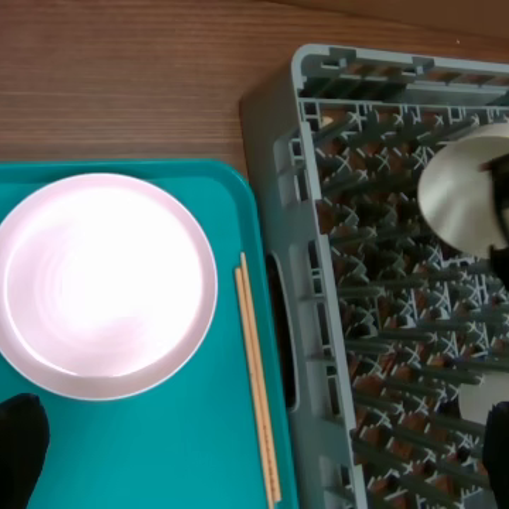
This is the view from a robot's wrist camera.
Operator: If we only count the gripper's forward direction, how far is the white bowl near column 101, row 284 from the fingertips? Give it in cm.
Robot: 27.0 centimetres
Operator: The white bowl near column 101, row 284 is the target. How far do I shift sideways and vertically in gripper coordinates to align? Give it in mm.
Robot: left by 142 millimetres / down by 123 millimetres
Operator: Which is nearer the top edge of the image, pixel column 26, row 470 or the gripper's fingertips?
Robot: the gripper's fingertips
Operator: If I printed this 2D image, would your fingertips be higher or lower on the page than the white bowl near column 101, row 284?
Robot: lower
